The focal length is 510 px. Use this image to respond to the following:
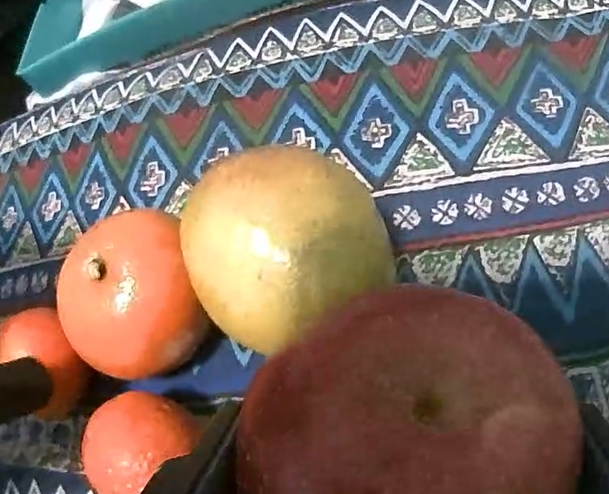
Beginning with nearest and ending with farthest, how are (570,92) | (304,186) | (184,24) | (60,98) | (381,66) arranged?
(304,186), (570,92), (381,66), (60,98), (184,24)

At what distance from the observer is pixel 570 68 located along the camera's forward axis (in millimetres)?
187

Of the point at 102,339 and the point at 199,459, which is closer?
the point at 199,459

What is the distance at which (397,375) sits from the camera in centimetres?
8.6

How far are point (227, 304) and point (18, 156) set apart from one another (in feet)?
0.683

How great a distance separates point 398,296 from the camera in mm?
100

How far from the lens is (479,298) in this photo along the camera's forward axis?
0.102 metres

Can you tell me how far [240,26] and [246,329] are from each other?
0.296 metres

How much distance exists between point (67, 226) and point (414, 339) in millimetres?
216

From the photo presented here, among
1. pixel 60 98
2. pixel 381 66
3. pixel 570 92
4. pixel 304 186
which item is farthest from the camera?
pixel 60 98

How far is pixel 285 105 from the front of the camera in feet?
0.734

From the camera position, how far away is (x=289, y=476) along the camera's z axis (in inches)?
3.23

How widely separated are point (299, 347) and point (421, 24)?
17.2 centimetres

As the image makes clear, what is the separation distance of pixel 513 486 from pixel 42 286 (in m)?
0.240

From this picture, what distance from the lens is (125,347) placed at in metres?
0.165

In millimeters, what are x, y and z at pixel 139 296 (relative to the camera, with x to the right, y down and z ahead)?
(-55, 16, 162)

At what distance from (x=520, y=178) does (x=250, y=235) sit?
10.9 centimetres

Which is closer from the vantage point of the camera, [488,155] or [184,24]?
[488,155]

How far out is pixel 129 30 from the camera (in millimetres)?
359

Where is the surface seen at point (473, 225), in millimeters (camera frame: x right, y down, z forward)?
(63, -9, 183)

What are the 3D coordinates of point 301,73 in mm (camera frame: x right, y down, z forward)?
(-3, -78, 224)

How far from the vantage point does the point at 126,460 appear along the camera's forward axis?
0.484ft

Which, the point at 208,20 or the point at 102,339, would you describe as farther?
the point at 208,20
